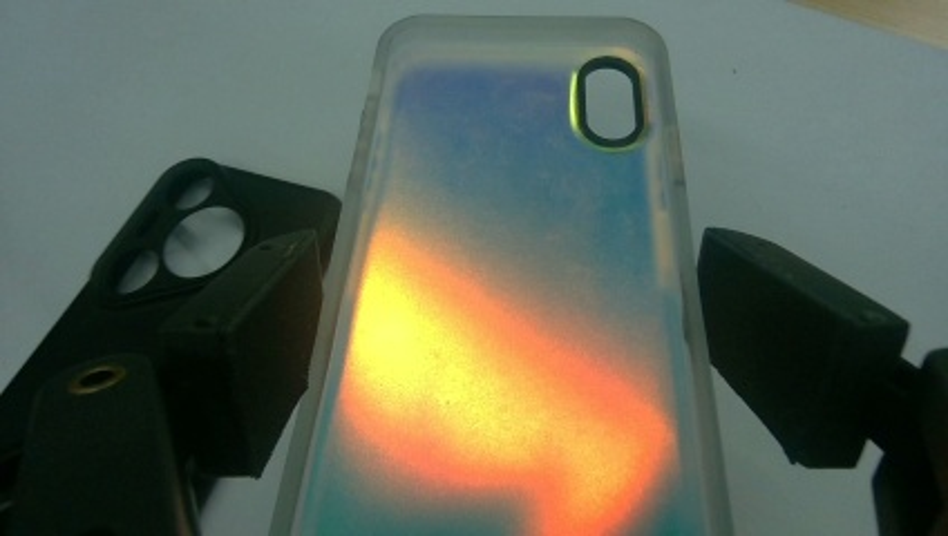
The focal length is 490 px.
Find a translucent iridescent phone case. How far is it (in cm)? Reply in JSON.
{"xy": [508, 418], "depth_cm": 7.8}
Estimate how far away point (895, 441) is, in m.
0.066
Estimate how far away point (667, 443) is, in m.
0.076
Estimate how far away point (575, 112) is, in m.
0.100
